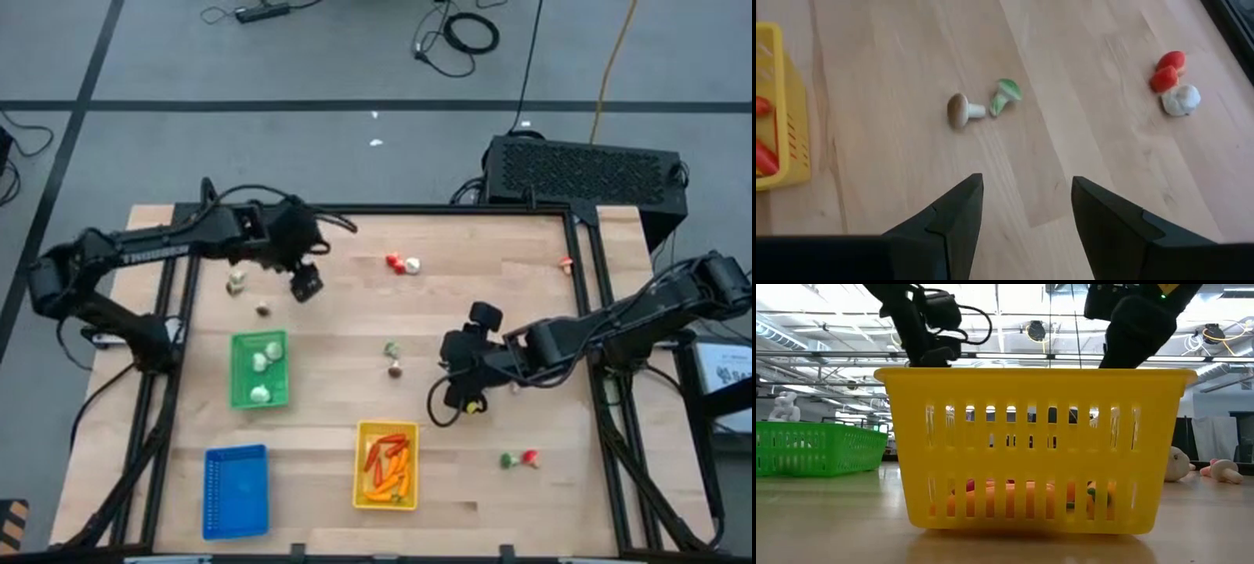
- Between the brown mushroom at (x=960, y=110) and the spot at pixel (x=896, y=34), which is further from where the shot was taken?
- The spot at pixel (x=896, y=34), it's more distant.
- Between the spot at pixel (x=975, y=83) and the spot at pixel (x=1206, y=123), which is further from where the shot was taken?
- The spot at pixel (x=1206, y=123), it's more distant.
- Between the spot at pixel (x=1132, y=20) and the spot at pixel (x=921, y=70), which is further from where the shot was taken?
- The spot at pixel (x=1132, y=20), it's more distant.
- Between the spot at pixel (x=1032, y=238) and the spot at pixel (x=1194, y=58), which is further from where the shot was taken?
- The spot at pixel (x=1194, y=58), it's more distant.
